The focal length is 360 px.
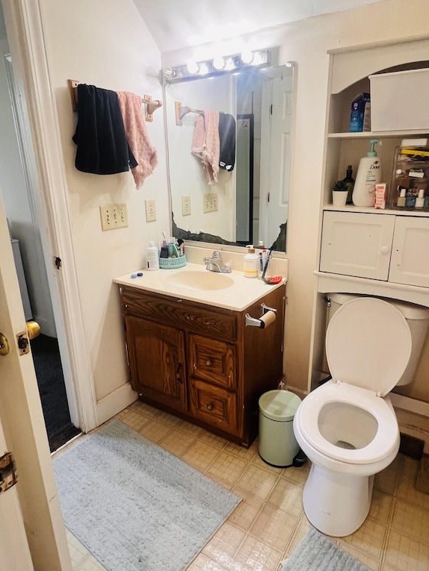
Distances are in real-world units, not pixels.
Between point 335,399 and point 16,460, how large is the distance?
120cm

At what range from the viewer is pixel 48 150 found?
157cm

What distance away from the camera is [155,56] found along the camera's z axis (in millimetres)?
1993

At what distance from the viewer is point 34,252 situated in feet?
9.22

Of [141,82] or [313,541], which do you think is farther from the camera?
[141,82]

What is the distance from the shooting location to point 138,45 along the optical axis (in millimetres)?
1888

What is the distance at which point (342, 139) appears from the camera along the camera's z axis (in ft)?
5.35

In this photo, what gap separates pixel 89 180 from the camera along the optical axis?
1766 millimetres

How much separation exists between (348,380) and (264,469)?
0.59 meters

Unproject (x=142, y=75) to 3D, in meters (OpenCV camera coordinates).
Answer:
(-0.38, -1.13, 1.94)

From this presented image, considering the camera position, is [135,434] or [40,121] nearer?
[40,121]

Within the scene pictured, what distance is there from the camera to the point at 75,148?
1.69 m

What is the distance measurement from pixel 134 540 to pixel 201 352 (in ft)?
2.59

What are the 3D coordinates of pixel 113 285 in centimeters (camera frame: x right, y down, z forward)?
(-55, 0, 201)

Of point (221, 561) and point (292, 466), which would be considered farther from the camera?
point (292, 466)

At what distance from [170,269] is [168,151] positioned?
2.31 ft

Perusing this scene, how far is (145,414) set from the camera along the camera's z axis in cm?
216

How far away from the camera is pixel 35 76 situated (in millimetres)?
1478

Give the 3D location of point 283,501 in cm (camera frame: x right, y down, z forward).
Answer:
(30, 94, 159)

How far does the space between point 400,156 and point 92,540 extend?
196 cm

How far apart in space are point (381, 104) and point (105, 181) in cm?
129

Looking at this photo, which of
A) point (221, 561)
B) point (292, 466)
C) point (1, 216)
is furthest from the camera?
point (292, 466)

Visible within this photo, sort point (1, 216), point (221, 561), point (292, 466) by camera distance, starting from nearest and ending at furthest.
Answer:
point (1, 216) → point (221, 561) → point (292, 466)
